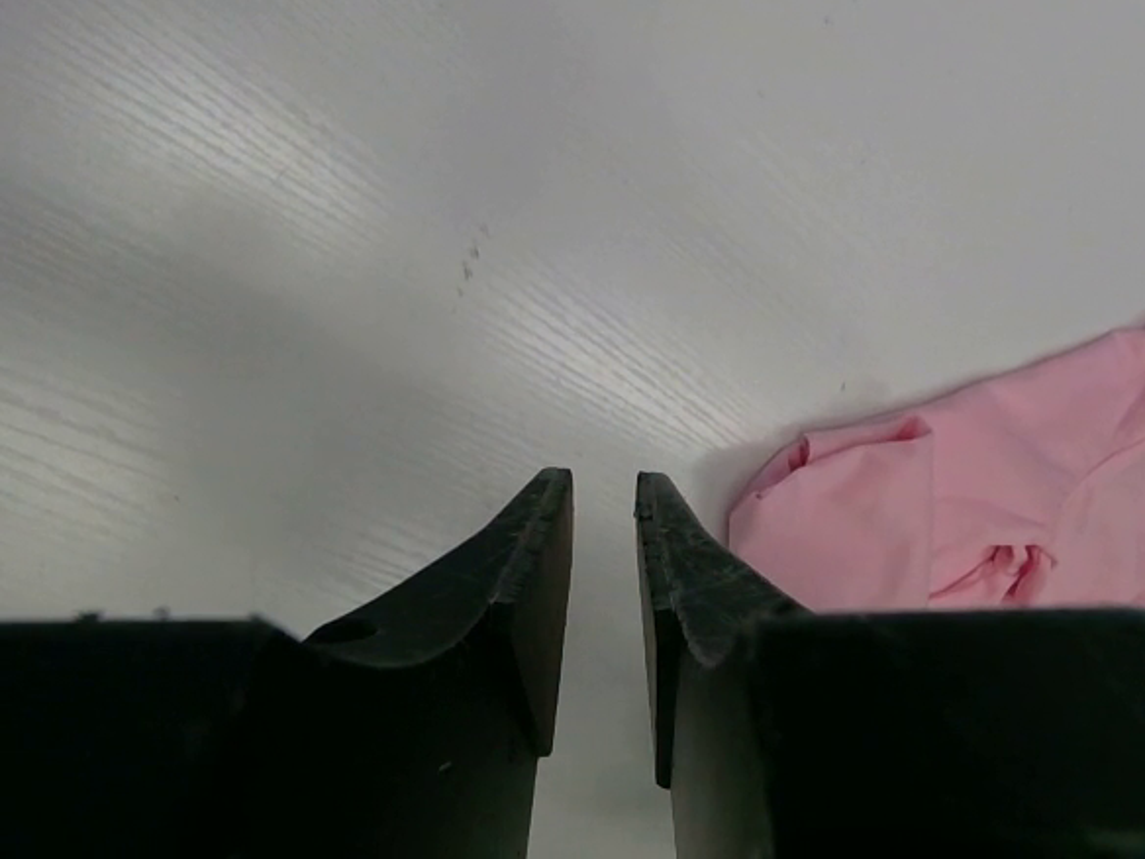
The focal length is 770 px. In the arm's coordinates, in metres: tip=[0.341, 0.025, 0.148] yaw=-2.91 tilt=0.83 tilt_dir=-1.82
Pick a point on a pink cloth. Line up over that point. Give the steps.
Pink cloth: pixel (1047, 485)
Going straight down, the gripper lands at: (441, 385)
Offset right in the picture ≈ 0.322 m
Offset up in the picture ≈ -0.079 m
Picture right, in the arm's axes = (cos(yaw), sin(yaw)) = (cos(-2.91), sin(-2.91)) = (-0.973, -0.230)
Picture up, in the arm's axes = (-sin(yaw), cos(yaw)) = (0.230, -0.973)
Move = offset right × picture right + offset up × picture up = 0.322 × (-0.973, -0.230) + (-0.079) × (0.230, -0.973) = (-0.331, 0.003) m
Target = tip + move = (0.341, 0.025) + (-0.331, 0.003) = (0.010, 0.028) m
Distance to move = √((-0.331)² + 0.003²) = 0.331 m
Lined up before moving (within 0.02 m)? 0.331 ≥ 0.02, so no
